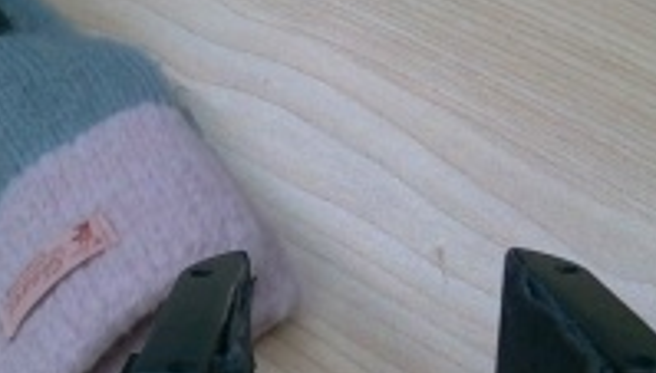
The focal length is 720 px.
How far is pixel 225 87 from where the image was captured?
21.8cm

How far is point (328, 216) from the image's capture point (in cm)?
19.3

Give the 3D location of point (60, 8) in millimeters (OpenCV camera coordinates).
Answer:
(-88, -58, 242)

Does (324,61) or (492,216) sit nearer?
(492,216)

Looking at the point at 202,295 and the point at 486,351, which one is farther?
the point at 486,351

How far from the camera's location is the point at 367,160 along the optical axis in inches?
7.91

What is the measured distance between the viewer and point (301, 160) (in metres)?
0.203

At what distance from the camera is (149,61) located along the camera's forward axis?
22.7 centimetres

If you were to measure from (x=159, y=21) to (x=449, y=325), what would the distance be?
0.440 ft

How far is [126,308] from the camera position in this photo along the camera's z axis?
15.8 cm

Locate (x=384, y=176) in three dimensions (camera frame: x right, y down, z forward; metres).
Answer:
(0.015, -0.002, 0.198)

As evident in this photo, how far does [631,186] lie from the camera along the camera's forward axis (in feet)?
0.622

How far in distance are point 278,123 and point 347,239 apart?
0.043 metres

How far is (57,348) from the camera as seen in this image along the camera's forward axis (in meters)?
0.158

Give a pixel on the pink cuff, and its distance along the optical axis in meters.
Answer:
[64,302], 0.162 meters

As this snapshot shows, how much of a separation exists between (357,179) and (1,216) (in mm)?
93

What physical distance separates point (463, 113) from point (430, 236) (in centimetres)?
3.9
